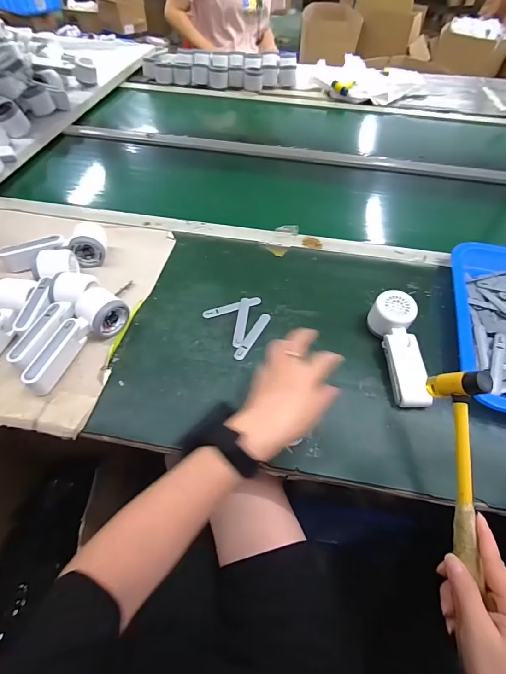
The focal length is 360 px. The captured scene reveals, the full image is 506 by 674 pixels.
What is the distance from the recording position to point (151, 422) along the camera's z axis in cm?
45.5

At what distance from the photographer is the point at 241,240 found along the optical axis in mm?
671

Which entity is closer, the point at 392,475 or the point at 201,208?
the point at 392,475

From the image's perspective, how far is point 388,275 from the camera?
63.1 cm

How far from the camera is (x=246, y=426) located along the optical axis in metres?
0.337

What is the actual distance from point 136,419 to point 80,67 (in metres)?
1.132

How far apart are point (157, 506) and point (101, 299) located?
316mm

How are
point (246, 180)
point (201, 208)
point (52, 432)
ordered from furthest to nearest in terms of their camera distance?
1. point (201, 208)
2. point (246, 180)
3. point (52, 432)

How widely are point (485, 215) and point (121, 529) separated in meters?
1.575

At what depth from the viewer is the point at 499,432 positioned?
45.3 cm

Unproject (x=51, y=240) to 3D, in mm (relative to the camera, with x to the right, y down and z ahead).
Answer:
(-339, -162, 598)

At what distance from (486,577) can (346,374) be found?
0.256 meters

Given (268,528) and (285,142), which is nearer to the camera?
(268,528)

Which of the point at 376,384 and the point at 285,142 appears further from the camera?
the point at 285,142

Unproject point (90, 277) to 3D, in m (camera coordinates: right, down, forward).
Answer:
(-0.250, -0.091, 0.547)

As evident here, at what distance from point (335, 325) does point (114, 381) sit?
1.100ft

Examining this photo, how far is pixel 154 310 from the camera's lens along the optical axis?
0.572 meters

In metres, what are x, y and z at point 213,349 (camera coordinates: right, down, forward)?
(-0.058, 0.018, 0.523)

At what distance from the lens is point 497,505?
396mm

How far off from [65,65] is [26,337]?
975 mm

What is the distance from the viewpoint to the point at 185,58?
1.305 meters

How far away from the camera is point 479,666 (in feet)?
0.920

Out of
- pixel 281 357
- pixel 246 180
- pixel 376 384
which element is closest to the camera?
pixel 281 357
